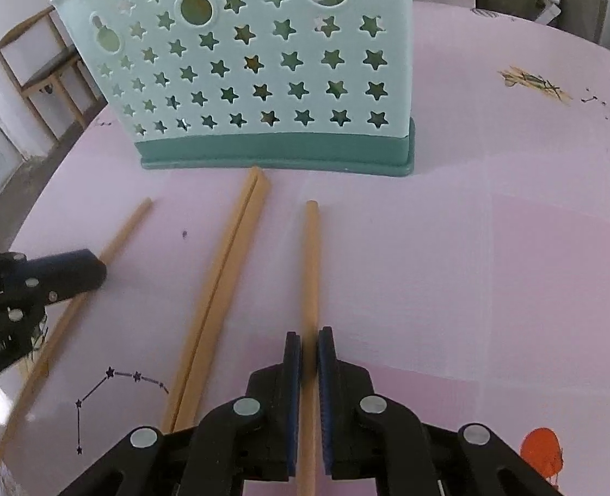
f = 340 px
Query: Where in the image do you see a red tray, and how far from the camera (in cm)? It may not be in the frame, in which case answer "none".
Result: none
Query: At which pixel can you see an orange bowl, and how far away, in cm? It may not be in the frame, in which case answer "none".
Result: none
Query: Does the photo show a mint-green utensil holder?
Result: yep
